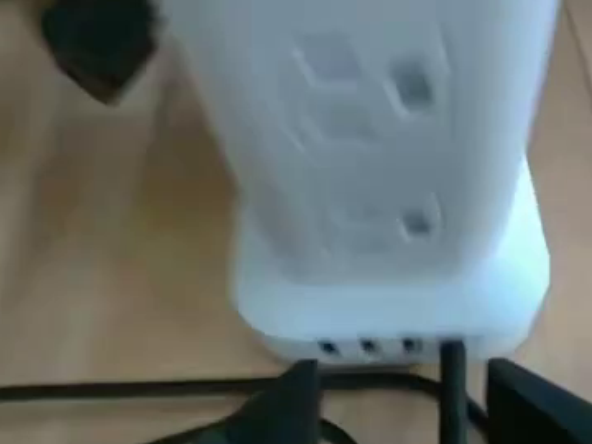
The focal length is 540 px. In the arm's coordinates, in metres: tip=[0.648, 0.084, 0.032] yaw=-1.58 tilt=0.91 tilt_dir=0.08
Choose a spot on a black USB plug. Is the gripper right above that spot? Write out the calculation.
Black USB plug: at (451, 360)
Spot straight below the gripper: (413, 430)
Gap right in the image ≈ 0.010 m
Gap up in the image ≈ 0.011 m
Image right, in the arm's axes = (cos(yaw), sin(yaw)) = (cos(-1.58), sin(-1.58)) = (-0.009, -1.000)
Image up, in the arm's axes = (-sin(yaw), cos(yaw)) = (1.000, -0.009)
Move = gap right * image right + gap up * image up = 0.010 * (-0.009, -1.000) + 0.011 * (1.000, -0.009) = (0.011, -0.010) m
Target = tip + move = (0.648, 0.084) + (0.011, -0.010) = (0.659, 0.074) m
Length of the move = sqrt(0.011^2 + (-0.010)^2) = 0.015 m
Lined up (within 0.02 m)? 0.015 < 0.02, so yes
